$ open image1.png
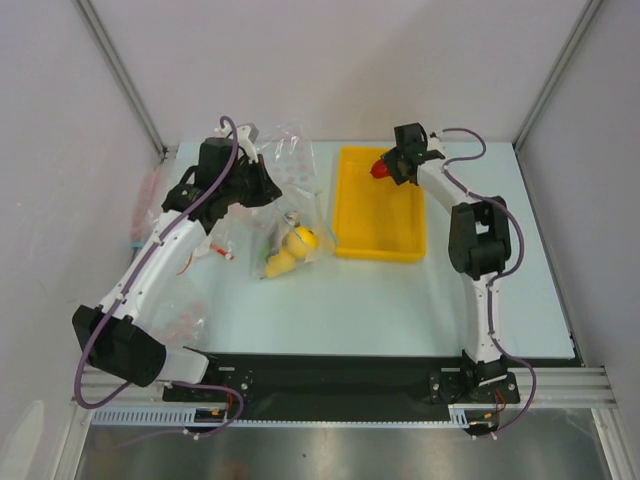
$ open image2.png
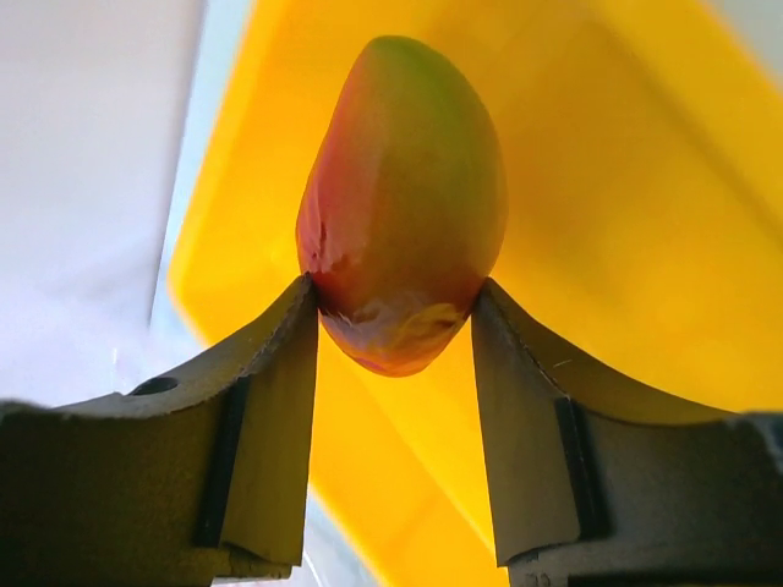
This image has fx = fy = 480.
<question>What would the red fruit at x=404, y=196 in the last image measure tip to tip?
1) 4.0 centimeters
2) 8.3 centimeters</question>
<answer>2)</answer>
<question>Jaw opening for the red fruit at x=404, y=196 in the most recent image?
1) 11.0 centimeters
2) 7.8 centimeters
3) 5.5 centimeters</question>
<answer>3)</answer>
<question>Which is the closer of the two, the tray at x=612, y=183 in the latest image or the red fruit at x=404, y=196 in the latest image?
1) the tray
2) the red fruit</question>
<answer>2)</answer>
